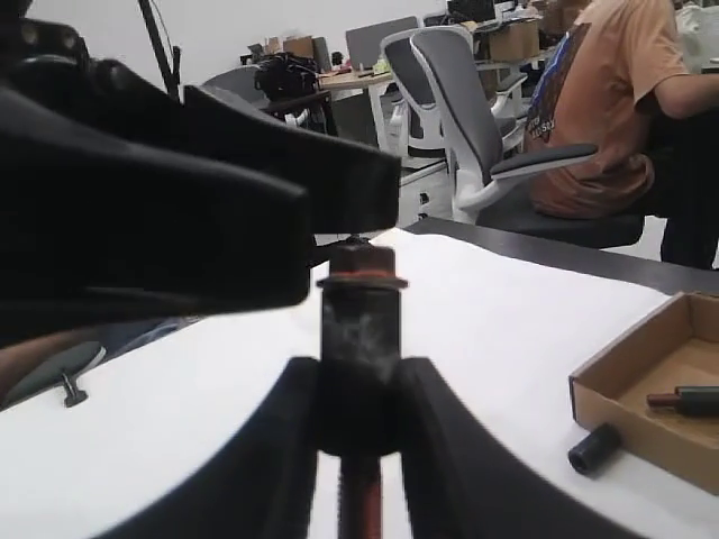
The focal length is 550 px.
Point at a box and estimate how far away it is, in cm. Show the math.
Position in the image: (515, 42)
Edge pixels: (488, 44), (538, 38)
Apparent size = sqrt((538 - 488)^2 + (44 - 38)^2) = 50 px
Actual size: about 28.6 cm
Depth = focal length * actual size / apparent size = 550 * 28.6 / 50 = 314.6 cm
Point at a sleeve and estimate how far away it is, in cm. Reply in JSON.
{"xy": [653, 51], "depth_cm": 121.0}
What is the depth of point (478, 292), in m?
0.616
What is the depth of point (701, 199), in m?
1.347
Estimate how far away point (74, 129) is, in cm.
10.0
